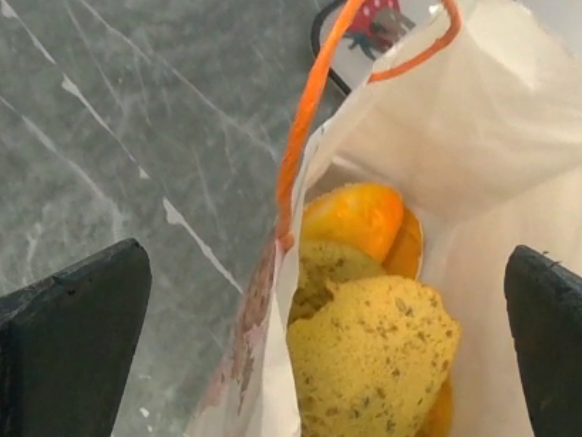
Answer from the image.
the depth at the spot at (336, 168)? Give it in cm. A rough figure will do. 44 centimetres.
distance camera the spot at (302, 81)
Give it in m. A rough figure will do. 0.52 metres.
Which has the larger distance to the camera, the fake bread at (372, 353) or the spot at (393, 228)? The spot at (393, 228).
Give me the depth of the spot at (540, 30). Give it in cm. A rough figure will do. 25 centimetres.
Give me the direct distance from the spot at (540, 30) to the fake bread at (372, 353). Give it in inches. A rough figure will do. 7 inches.
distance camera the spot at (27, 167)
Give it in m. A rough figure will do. 0.44 metres.
